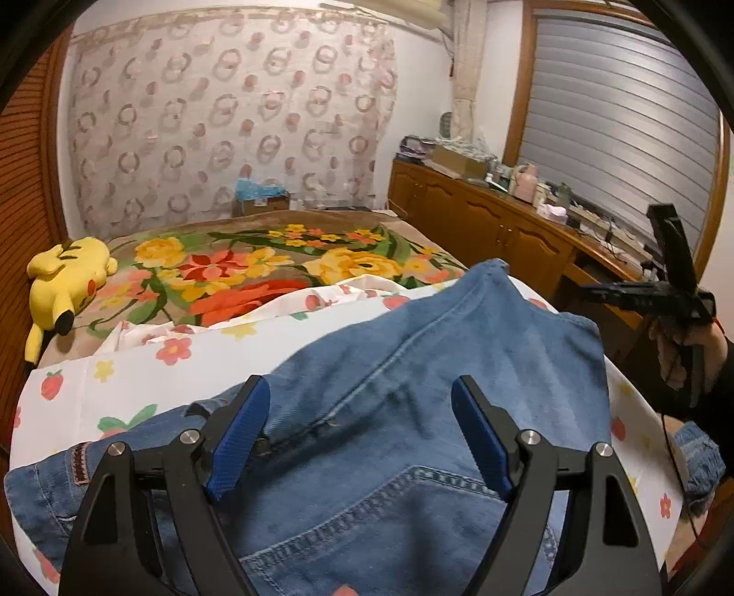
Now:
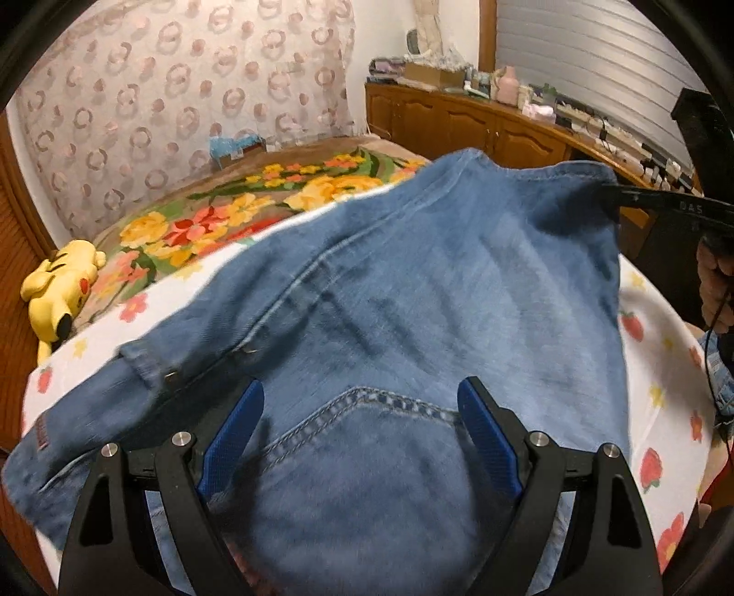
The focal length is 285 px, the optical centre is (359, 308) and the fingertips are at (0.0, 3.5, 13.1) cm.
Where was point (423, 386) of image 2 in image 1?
[468, 466]
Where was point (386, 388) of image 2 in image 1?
[439, 467]
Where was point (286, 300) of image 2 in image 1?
[369, 385]
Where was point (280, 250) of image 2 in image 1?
[360, 339]
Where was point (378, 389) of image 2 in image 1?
[432, 468]
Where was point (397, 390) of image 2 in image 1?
[447, 469]
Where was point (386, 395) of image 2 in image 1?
[439, 473]
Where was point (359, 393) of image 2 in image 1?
[417, 471]
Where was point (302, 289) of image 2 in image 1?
[383, 377]
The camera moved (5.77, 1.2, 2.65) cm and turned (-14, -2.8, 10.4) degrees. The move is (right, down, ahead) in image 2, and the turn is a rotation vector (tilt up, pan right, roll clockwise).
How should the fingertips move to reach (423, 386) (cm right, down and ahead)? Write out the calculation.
Same point in image 1: (468, 466)
Lens distortion: too large to triangulate
Estimated depth ≈ 14.0 cm
Right of the camera ≈ 3.3 cm
Down from the camera ≈ 4.0 cm
From the fingertips = (right, down, depth) - fingertips = (3.3, 4.0, 14.0) - (0.0, 3.5, 13.1) = (3.3, 0.5, 0.9) cm
Between the fingers? maybe
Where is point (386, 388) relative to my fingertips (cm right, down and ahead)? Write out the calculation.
Same point in image 1: (439, 467)
Lens distortion: too large to triangulate
Estimated depth ≈ 14.0 cm
Right of the camera = (x - centre x) · depth / focal length = (386 - 359) · 14.0 / 285 = 1.3 cm
Down from the camera = (y - centre y) · depth / focal length = (388 - 308) · 14.0 / 285 = 3.9 cm
From the fingertips = (right, down, depth) - fingertips = (1.3, 3.9, 14.0) - (0.0, 3.5, 13.1) = (1.3, 0.4, 0.9) cm
Between the fingers? maybe
